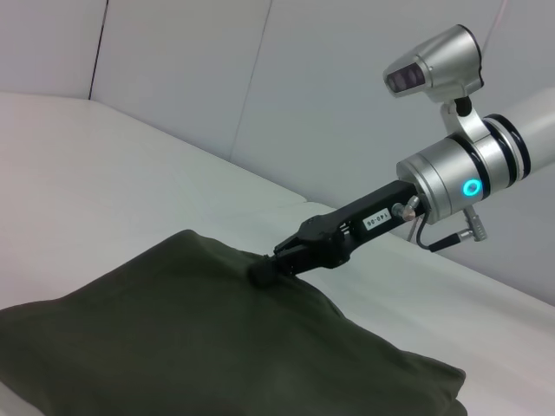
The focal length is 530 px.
### The spot at pixel (210, 19) is how far from the camera (metres)?
1.028

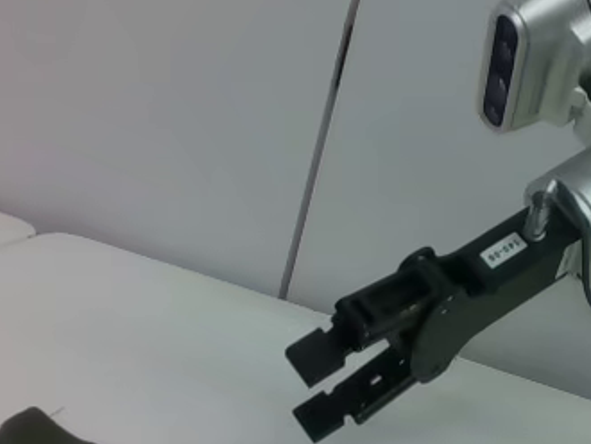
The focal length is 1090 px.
### The spot at pixel (79, 405) is how far from the camera (metres)?
0.565

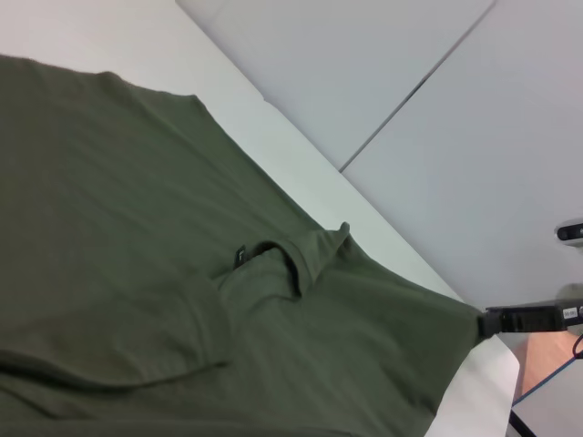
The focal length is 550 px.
### The spot at pixel (213, 57) is how far from the camera (metres)?
0.961

